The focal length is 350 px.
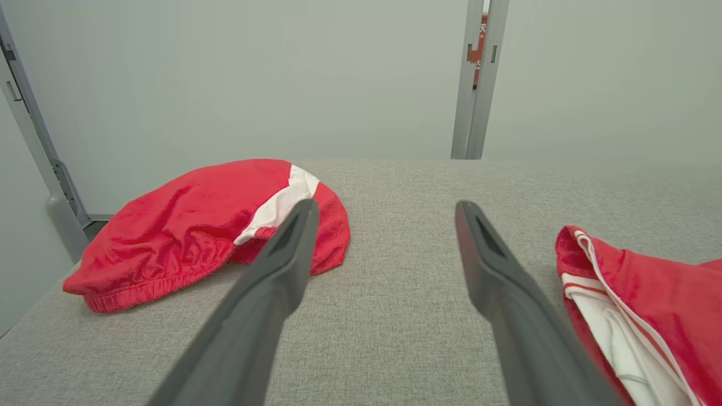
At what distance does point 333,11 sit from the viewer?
678mm

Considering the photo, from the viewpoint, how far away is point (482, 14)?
0.672 metres

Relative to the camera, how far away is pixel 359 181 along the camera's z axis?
0.435 m

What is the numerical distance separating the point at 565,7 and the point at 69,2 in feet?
3.297

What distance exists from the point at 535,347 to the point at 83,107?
102.3 centimetres

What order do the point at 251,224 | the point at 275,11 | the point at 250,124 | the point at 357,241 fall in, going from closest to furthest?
the point at 251,224 < the point at 357,241 < the point at 275,11 < the point at 250,124

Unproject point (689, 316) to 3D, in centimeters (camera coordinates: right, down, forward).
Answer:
(20.2, 7.1, 19.8)

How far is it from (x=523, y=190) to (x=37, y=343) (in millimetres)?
475

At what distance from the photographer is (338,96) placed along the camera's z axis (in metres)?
0.764

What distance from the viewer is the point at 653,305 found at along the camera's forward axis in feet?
0.695

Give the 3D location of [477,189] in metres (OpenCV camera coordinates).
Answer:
(0.141, -0.017, 0.411)

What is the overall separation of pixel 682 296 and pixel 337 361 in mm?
230

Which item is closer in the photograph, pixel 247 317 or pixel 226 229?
pixel 247 317

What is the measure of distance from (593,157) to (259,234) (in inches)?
33.82

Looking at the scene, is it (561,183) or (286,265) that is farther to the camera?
(561,183)

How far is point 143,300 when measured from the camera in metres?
0.271

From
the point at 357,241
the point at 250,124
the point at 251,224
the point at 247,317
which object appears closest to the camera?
the point at 247,317

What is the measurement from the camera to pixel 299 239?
8.9 cm

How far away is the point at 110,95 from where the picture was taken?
2.554 ft

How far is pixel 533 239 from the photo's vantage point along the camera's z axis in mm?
322

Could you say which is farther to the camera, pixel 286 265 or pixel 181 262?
pixel 181 262

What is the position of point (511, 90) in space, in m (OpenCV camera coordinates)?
(0.336, -0.252, 0.743)

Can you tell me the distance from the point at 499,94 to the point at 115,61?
2.767 feet
